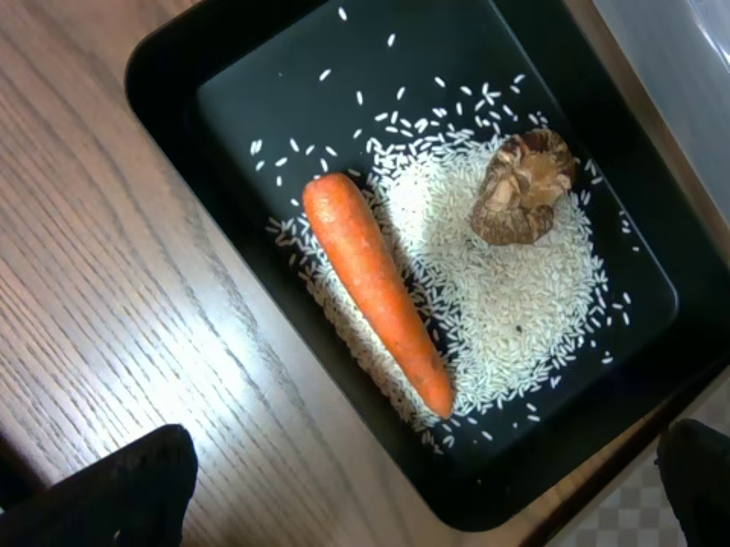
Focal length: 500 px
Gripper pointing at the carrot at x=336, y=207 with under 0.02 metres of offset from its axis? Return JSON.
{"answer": false}
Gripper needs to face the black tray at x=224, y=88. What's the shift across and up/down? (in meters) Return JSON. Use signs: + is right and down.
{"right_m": -0.103, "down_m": -0.047}
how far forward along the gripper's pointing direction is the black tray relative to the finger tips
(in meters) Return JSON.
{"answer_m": 0.191}
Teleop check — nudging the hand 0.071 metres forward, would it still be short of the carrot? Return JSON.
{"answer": true}
